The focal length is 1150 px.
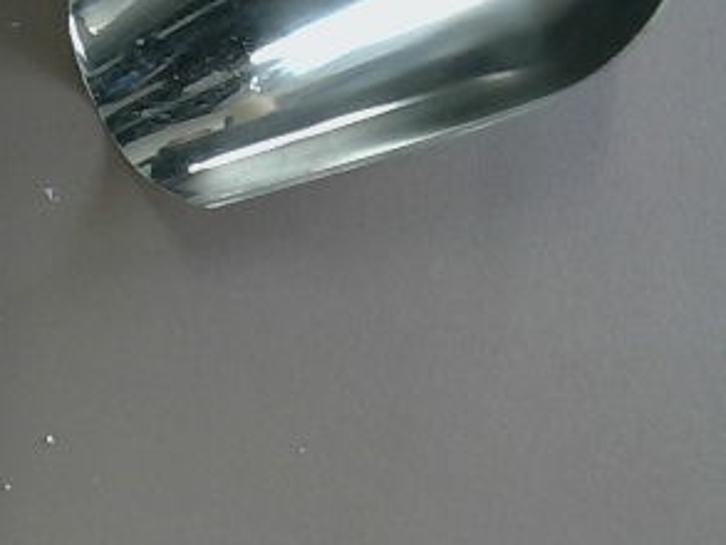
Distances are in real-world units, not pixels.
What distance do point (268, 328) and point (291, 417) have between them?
2.4 cm

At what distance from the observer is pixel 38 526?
0.937 ft

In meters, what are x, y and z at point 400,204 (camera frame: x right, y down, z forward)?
(0.009, -0.018, 0.299)

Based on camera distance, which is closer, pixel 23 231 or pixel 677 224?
pixel 23 231

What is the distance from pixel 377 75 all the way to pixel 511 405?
9.4 cm

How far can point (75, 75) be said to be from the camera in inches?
11.20

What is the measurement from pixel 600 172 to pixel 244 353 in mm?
104

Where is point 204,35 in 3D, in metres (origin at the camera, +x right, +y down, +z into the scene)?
(-0.038, -0.056, 0.271)

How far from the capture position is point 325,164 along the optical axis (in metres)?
0.279

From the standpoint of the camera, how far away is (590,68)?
0.880 feet

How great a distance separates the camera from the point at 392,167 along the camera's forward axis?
0.298 m

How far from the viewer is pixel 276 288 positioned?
0.294m

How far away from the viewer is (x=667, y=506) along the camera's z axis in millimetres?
313

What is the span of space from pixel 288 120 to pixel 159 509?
0.105 metres

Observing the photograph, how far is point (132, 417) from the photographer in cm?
28.9

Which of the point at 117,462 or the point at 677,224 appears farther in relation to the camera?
the point at 677,224

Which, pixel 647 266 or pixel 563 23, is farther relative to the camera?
pixel 647 266

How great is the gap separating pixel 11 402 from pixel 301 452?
7.6cm

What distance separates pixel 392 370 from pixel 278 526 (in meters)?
0.050

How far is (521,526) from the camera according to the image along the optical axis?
307 mm

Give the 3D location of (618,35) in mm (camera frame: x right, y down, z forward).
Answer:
(57, -53, 267)
